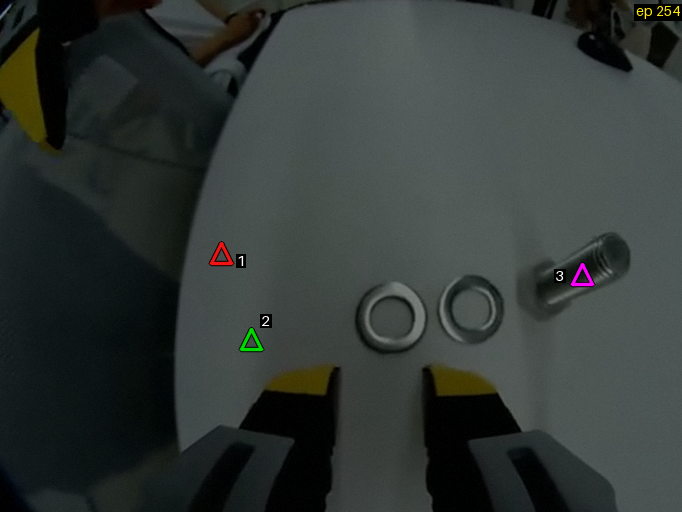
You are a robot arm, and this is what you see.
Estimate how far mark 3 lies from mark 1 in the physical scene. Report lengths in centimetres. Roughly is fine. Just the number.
18
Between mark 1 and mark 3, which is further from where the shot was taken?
mark 1
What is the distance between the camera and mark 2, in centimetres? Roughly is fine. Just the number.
14
